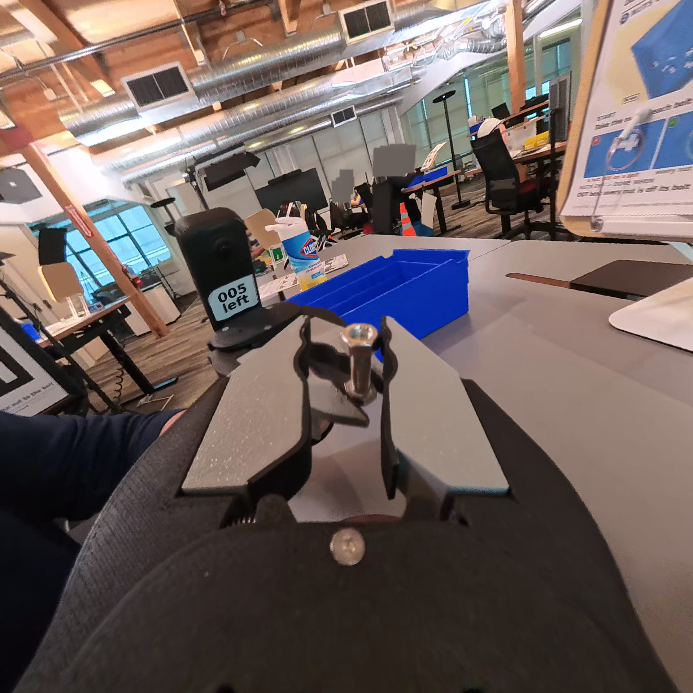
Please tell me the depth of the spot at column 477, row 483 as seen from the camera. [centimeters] Depth: 6.4 cm.
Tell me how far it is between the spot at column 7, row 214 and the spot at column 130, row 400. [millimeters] It's about 3646 mm.
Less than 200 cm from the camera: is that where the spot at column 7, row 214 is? no
